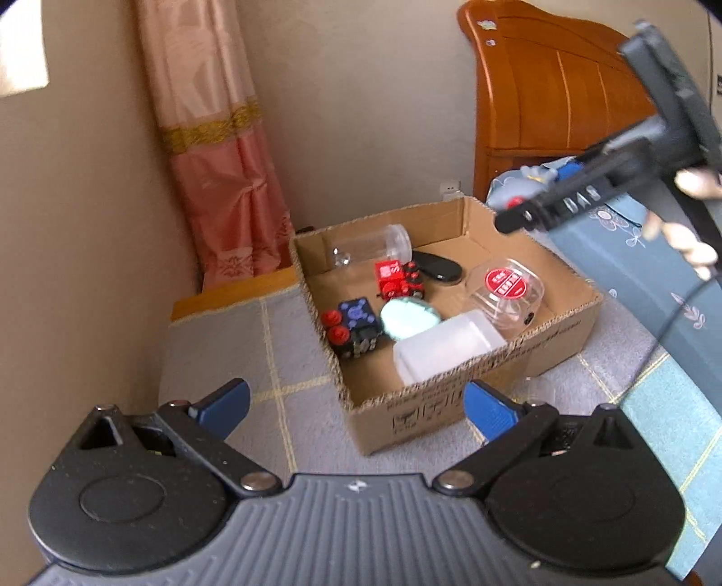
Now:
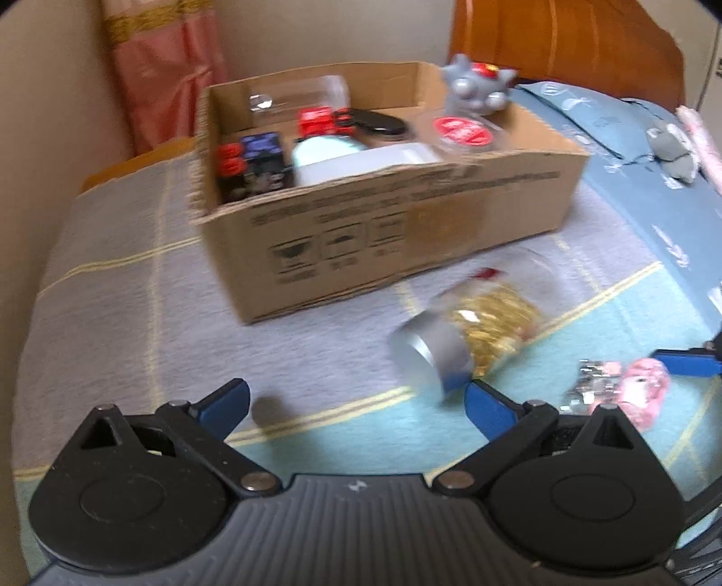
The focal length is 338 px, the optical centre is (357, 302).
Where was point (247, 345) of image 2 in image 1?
[368, 470]
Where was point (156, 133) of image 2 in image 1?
[219, 242]
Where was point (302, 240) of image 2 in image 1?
[410, 411]
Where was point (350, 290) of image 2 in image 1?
[436, 427]
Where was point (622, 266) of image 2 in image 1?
[633, 368]
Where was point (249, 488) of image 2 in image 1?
on the gripper
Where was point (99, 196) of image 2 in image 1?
[199, 329]
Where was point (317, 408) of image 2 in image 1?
hidden
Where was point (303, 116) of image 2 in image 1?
[379, 272]
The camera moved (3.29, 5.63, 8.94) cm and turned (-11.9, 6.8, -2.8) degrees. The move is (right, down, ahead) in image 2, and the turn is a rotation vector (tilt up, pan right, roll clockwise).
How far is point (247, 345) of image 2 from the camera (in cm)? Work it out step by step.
In image 1: (368, 470)
Lens distortion: too large to triangulate
Estimated depth ≈ 17.6 cm
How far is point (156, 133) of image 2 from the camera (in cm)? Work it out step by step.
In image 1: (219, 242)
Lens distortion: too large to triangulate
Estimated depth ≈ 56.1 cm
